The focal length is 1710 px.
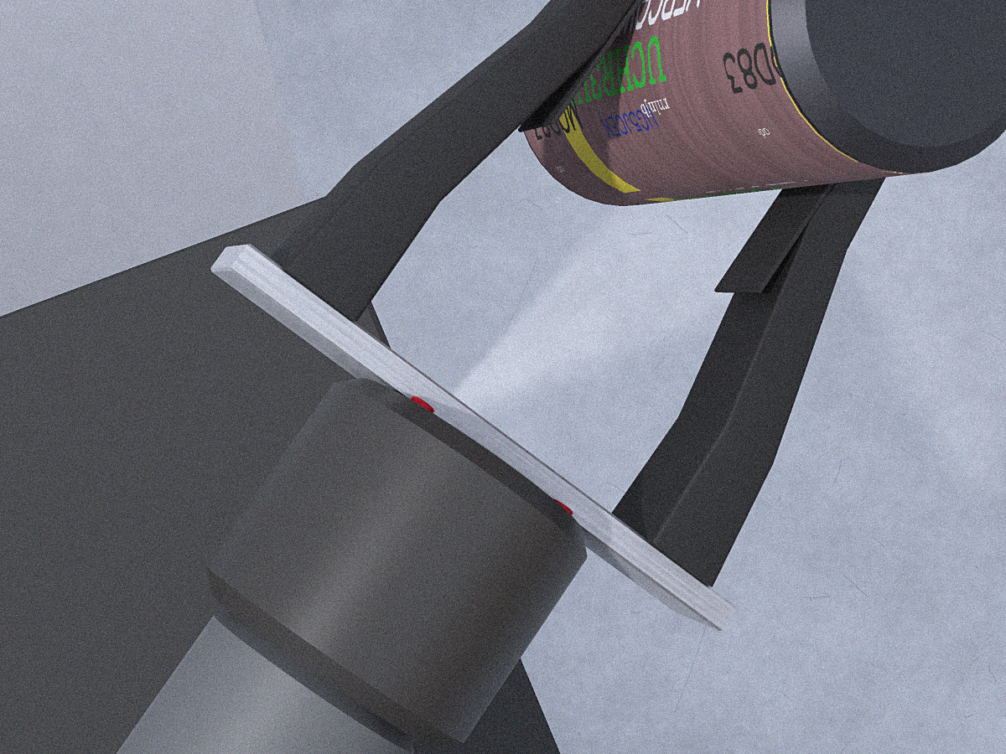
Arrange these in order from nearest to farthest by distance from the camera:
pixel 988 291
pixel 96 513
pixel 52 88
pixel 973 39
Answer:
pixel 973 39, pixel 96 513, pixel 52 88, pixel 988 291

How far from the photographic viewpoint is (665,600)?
350 millimetres

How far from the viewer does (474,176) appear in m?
1.31

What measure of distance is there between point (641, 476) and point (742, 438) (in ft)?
0.09

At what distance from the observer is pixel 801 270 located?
34.1 centimetres

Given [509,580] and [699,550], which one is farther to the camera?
[699,550]

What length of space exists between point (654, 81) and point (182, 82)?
390mm

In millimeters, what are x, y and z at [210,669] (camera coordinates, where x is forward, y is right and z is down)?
(308, -53, 53)

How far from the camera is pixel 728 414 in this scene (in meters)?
0.34

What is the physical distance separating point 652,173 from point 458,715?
119 millimetres

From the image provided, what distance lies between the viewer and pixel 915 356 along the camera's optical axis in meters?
1.25

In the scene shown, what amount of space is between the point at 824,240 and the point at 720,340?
0.03 meters

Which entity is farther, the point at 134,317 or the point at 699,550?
the point at 134,317

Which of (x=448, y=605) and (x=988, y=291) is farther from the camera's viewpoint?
(x=988, y=291)

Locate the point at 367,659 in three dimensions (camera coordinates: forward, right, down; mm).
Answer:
(297, -23, 49)

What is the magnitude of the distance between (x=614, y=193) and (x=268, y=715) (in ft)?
0.48

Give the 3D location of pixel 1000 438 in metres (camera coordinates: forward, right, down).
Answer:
(1.230, 0.357, 0.044)

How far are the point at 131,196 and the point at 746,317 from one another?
449mm

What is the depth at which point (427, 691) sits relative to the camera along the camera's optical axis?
0.30 metres

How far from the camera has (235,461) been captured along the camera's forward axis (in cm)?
48.4

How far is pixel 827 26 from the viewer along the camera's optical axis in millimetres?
277

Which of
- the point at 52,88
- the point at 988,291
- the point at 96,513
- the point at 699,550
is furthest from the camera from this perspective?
the point at 988,291

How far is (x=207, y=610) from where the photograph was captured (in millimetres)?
469
